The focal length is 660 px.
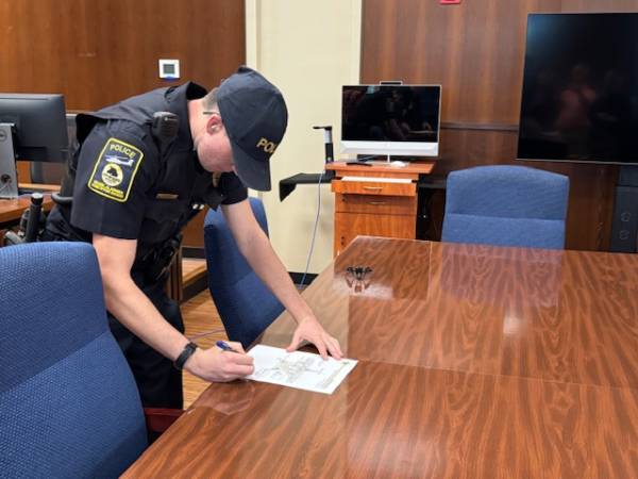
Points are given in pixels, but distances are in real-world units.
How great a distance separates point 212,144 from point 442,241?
1.43 m

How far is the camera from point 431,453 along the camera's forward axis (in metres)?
1.04

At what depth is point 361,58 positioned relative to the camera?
13.8 ft

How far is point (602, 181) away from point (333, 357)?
317 cm

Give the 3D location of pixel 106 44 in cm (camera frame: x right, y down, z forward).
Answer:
(-151, -139, 467)

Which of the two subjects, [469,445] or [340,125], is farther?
[340,125]

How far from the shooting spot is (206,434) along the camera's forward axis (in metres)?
1.08

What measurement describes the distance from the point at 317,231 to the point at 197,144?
303 cm

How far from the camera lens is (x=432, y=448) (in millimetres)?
1051

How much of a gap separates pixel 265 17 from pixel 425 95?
127 centimetres

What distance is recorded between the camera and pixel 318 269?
457cm

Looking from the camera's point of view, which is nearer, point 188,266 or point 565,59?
point 565,59

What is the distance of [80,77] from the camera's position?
4.77 m

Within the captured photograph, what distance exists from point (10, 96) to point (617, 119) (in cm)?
316

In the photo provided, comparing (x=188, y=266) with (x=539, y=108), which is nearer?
(x=539, y=108)

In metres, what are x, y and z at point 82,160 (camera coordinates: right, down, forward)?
(-0.51, -0.17, 1.41)

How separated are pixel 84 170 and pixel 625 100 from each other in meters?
3.16

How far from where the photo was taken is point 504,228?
8.55 ft

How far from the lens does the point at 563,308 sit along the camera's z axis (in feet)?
5.82

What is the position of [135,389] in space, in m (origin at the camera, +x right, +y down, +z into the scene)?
(-0.35, 0.28, 1.25)

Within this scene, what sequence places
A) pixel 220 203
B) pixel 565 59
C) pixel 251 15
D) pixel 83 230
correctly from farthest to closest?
1. pixel 251 15
2. pixel 565 59
3. pixel 220 203
4. pixel 83 230

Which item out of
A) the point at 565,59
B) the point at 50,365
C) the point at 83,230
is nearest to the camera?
the point at 50,365

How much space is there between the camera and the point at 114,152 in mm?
1369
